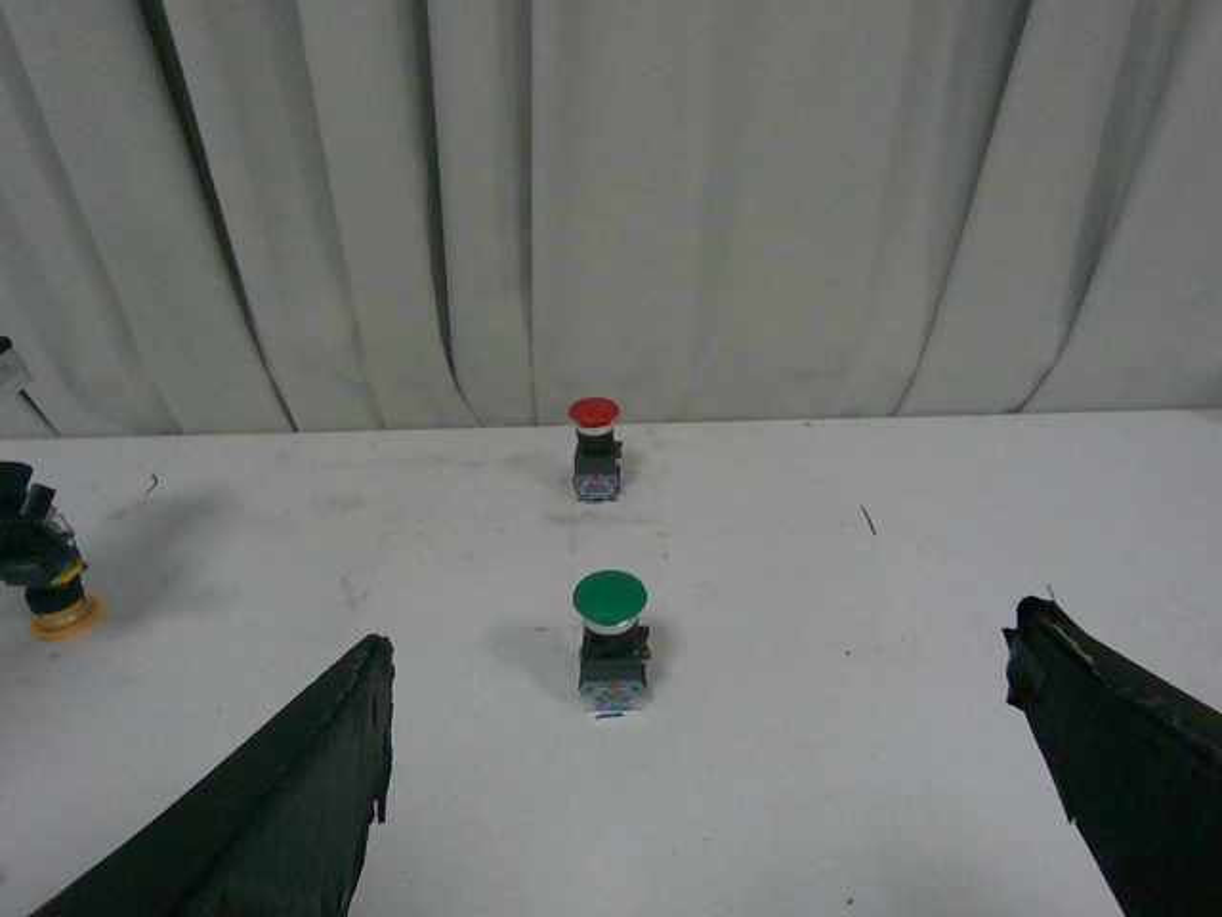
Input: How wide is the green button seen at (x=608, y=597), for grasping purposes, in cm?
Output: 3.6 cm
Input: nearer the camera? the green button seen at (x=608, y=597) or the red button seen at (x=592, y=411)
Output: the green button
